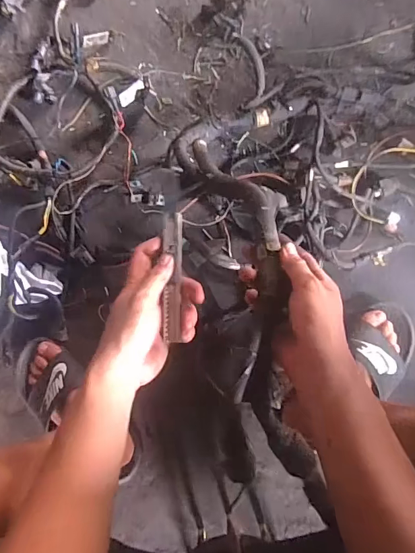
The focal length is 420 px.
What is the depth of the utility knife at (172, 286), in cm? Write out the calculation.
Edge pixels: (172, 213), (171, 344)
True size across the view ≈ 14.3 cm
Size in pixels = √((172 - 171)² + (344 - 213)²) = 131 px
Depth = focal length × true size / size in pixels = 420 × 14.3 / 131 = 45.8 cm
